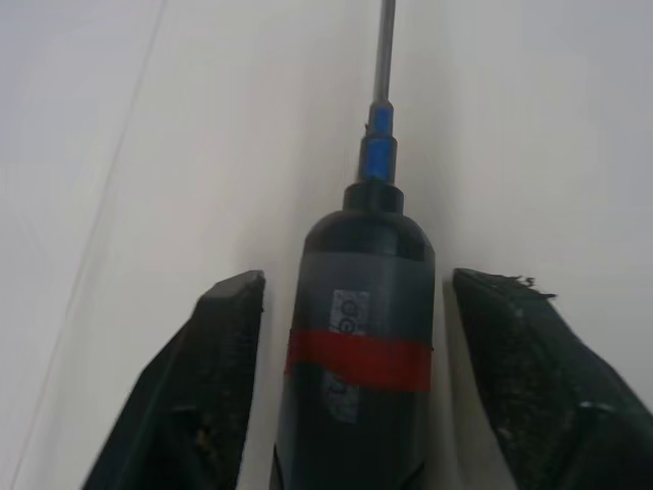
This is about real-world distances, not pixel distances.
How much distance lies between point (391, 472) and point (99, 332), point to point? around 103 mm
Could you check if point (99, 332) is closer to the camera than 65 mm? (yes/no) no
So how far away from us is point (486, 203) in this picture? around 108 mm
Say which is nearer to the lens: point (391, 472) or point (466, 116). point (391, 472)
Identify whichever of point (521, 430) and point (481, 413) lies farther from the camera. point (481, 413)
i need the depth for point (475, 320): around 91 mm
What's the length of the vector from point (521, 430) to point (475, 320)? around 26 mm
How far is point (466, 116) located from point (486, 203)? around 28 mm
